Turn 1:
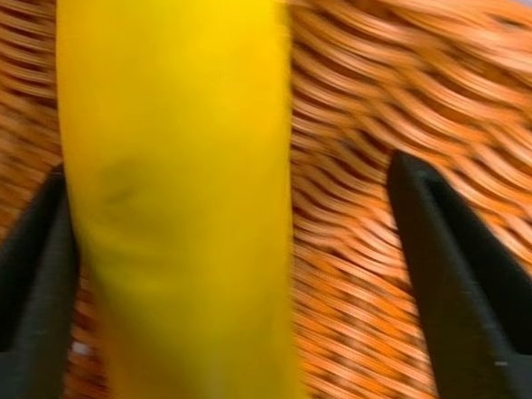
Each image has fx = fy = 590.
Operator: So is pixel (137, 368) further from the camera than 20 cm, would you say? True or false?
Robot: false
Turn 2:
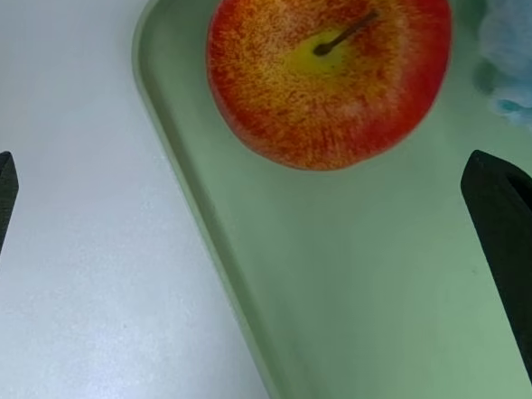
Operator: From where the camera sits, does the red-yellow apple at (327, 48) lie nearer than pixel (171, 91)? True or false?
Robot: true
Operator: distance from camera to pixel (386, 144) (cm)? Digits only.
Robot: 18.2
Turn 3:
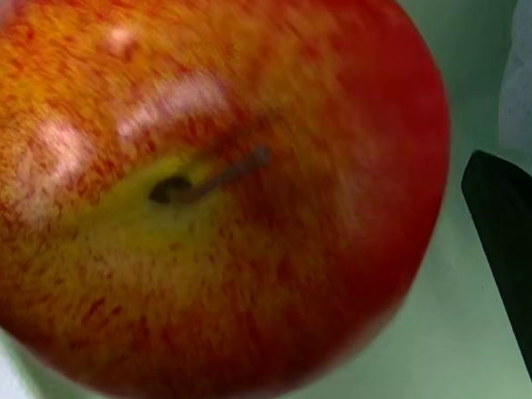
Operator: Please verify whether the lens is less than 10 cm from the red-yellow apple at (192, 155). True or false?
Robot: true
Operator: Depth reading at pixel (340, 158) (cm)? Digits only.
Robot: 6.7
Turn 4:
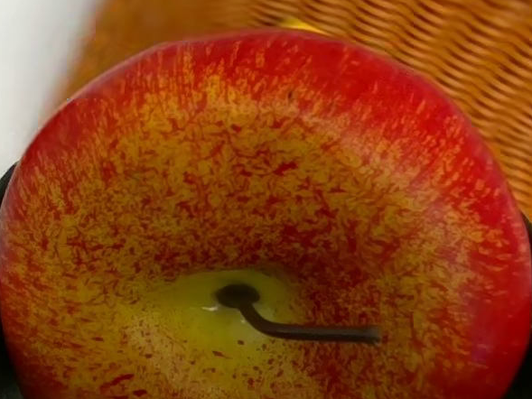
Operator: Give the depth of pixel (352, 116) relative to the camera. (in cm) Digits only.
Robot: 6.9
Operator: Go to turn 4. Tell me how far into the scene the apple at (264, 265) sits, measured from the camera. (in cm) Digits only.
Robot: 7.3
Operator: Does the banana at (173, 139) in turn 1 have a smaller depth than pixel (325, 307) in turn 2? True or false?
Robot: true
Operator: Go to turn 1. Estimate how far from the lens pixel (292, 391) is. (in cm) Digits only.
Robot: 12.1
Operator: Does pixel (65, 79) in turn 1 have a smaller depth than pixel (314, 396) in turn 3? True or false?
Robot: true
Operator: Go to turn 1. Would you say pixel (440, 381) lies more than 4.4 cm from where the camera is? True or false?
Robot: true
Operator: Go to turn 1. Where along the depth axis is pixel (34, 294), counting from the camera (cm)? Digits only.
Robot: 8.8
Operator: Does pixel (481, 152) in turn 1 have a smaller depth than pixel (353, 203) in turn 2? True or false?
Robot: true
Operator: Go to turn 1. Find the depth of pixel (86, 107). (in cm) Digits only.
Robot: 8.9
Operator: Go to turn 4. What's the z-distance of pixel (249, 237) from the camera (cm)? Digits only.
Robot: 7.1
